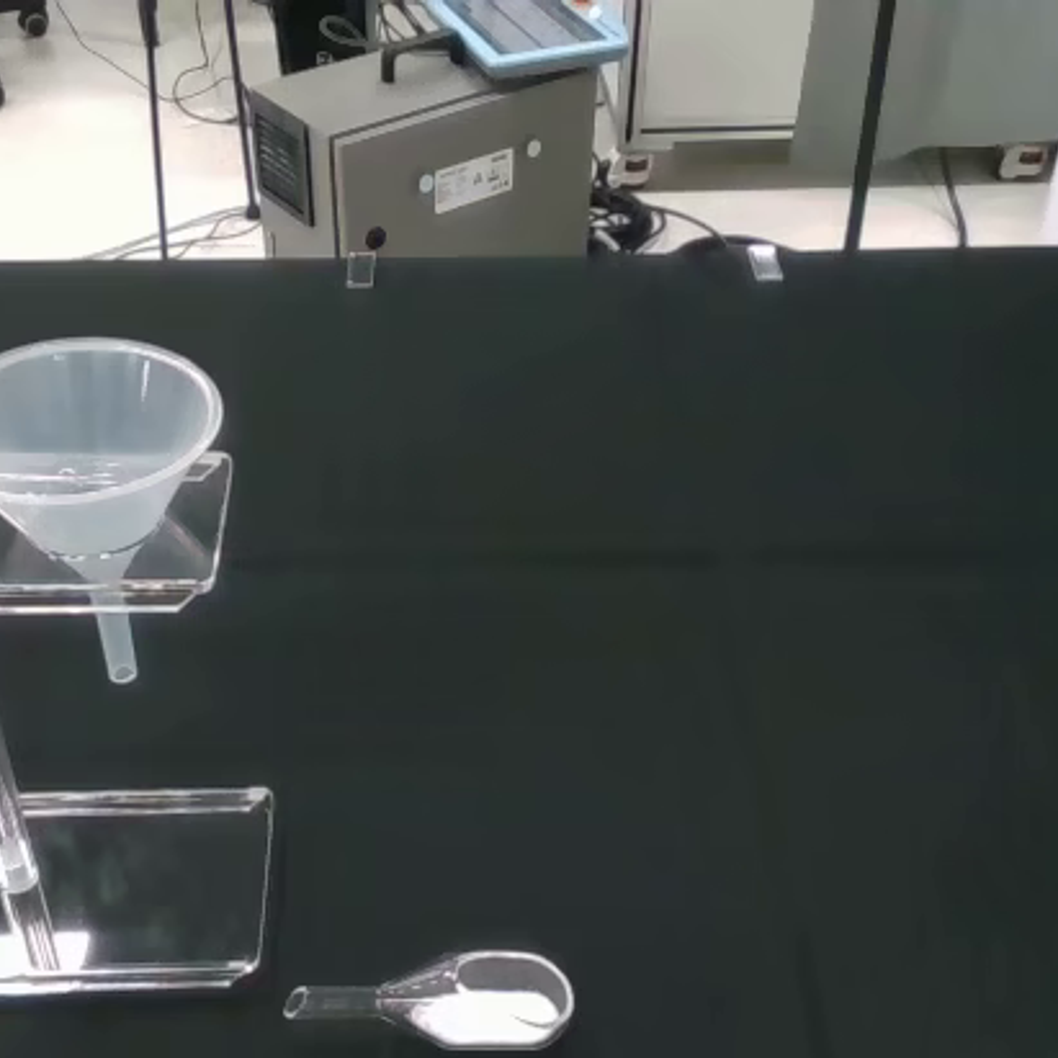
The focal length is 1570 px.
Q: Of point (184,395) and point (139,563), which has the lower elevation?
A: Point (139,563)
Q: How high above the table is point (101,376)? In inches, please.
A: Approx. 8.7 inches
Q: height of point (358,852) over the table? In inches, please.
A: Approx. 0.0 inches
